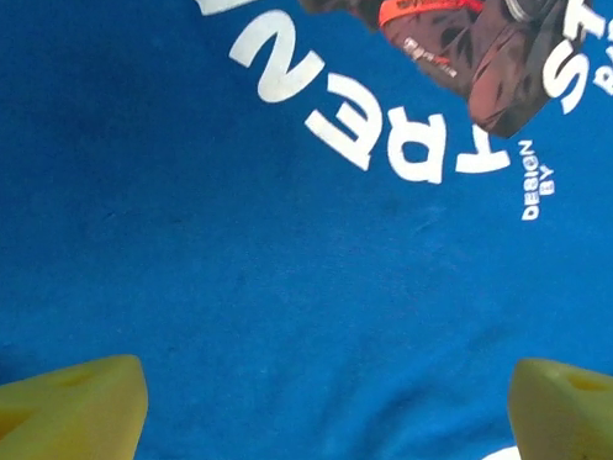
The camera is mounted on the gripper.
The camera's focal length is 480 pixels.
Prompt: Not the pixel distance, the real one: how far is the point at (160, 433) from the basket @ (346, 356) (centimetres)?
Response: Basket not found

Prompt: I'd like the distance from the camera to the blue cloth @ (296, 281). In centimetres, please.
Response: Approximately 17.0 cm

